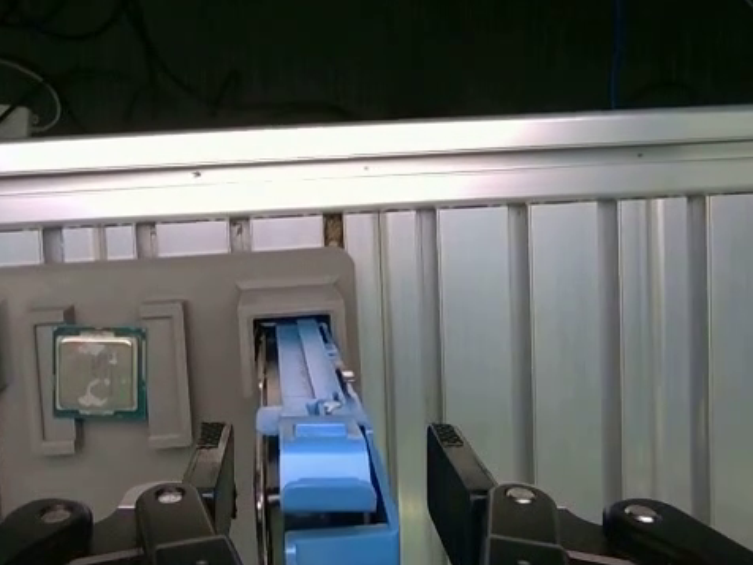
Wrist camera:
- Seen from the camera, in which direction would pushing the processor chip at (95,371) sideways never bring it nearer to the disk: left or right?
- left
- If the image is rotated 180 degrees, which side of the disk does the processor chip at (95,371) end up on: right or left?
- right
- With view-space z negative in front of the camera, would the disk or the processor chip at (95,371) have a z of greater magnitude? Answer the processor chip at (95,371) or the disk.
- the processor chip
